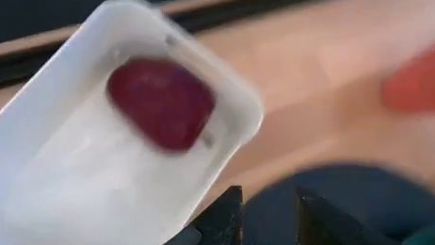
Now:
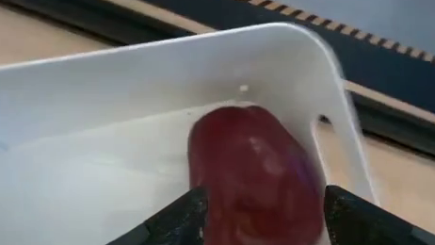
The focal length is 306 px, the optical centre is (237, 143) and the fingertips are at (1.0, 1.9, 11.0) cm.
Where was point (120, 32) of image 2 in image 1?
[4, 74]
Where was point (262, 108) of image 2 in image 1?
[133, 60]
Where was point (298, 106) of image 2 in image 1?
[151, 41]
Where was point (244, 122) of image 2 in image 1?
[131, 71]
